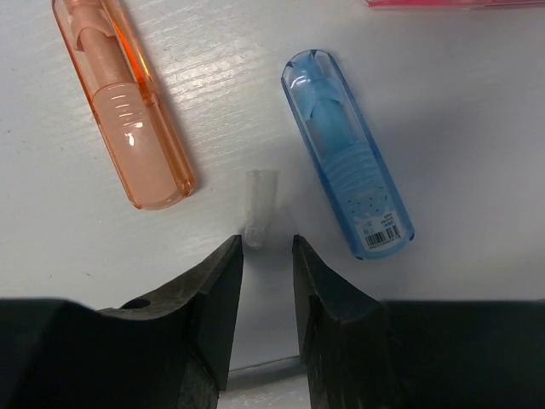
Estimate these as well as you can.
the short blue marker near [347, 153] span across (mm): 24
the short blue marker near [347, 153] overall length (mm): 82
the short blue marker near [347, 153] z-depth (mm): 120
measured distance the short blue marker near [347, 153] to the short orange marker near [123, 102] (mm): 83
the short orange marker near [123, 102] observed depth (mm): 120
